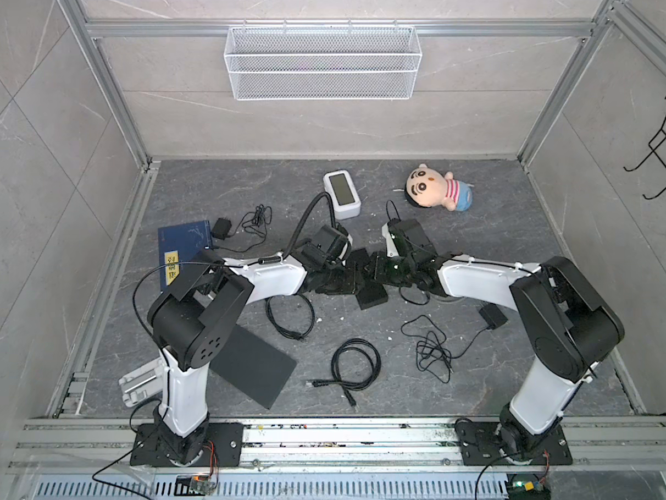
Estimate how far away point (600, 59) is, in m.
0.97
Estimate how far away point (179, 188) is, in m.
1.16
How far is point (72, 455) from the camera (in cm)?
74.4
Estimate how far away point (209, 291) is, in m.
0.56
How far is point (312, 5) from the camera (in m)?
0.91
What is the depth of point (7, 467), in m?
0.73
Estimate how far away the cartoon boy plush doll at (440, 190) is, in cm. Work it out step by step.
Edges: (406, 180), (474, 200)
Physical size ≈ 18.1 cm
Apparent size = √((474 − 406)² + (200 − 180)²) = 71 px
Focal length ≈ 400 px
Depth = focal length × physical size ÷ apparent size = 400 × 18.1 ÷ 71 = 102.0 cm
